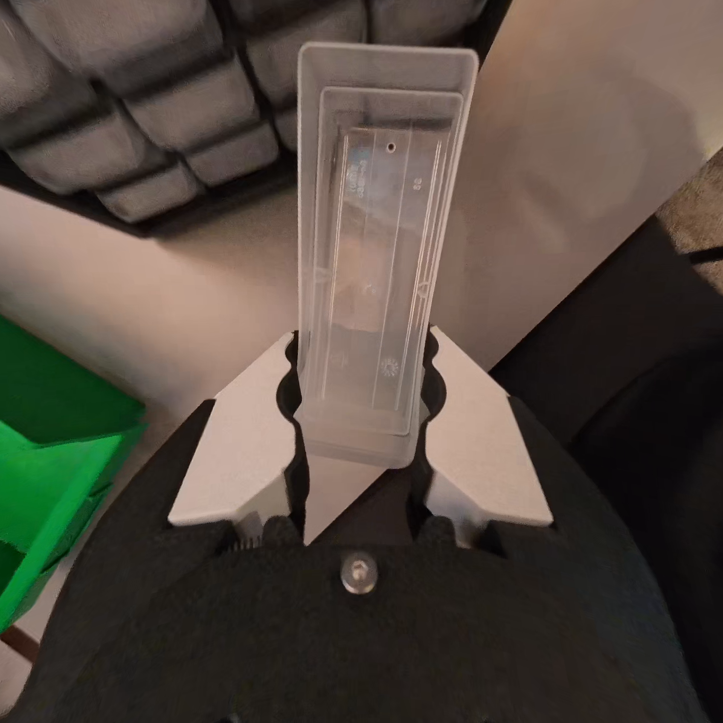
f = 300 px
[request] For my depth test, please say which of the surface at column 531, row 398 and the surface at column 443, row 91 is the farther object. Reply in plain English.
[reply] The surface at column 531, row 398, I'd say.
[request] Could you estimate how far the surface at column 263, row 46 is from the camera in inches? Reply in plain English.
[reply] Depth: 5 in.
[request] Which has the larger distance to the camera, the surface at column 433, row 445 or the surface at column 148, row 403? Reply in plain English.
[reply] The surface at column 148, row 403 is further.
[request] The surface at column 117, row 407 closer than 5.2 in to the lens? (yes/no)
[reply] No
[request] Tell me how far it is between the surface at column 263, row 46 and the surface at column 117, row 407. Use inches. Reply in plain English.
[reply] That's roughly 10 in.
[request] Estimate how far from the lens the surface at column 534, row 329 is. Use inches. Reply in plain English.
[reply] 10 in.
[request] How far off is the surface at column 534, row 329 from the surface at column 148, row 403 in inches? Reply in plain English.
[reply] Around 13 in.
